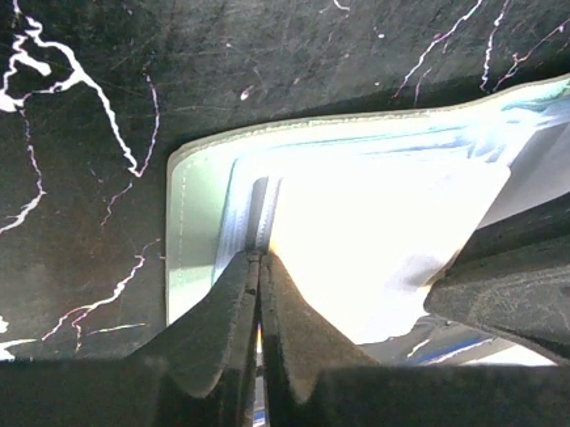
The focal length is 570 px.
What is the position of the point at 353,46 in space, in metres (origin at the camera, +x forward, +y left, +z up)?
(0.106, -0.013, 0.031)

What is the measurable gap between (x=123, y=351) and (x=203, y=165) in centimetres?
9.2

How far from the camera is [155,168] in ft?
0.367

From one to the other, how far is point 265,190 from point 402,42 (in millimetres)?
43

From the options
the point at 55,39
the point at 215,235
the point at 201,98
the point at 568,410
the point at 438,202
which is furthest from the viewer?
the point at 438,202

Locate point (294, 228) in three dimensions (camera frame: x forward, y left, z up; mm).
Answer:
(142, -2, -4)

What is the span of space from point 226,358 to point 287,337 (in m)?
0.013

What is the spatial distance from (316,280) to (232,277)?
0.052m

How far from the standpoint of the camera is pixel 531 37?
12.7cm

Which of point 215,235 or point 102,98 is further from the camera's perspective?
point 215,235

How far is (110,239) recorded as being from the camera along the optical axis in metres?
0.126

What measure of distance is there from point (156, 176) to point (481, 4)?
73mm

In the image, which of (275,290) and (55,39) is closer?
(55,39)

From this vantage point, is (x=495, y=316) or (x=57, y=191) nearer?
(x=57, y=191)

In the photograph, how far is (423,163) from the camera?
5.50 inches

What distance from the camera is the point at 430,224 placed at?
164 millimetres

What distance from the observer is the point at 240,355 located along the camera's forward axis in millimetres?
83

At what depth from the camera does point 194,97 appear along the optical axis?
0.100 metres

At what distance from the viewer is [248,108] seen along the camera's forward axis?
10.8cm

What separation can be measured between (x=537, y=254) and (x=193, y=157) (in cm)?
9.3

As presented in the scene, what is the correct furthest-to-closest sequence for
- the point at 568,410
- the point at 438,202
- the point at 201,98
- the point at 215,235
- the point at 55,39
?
the point at 438,202, the point at 215,235, the point at 201,98, the point at 55,39, the point at 568,410

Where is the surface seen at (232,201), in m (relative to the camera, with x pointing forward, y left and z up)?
(0.125, 0.012, 0.003)

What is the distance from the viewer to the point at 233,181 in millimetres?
120
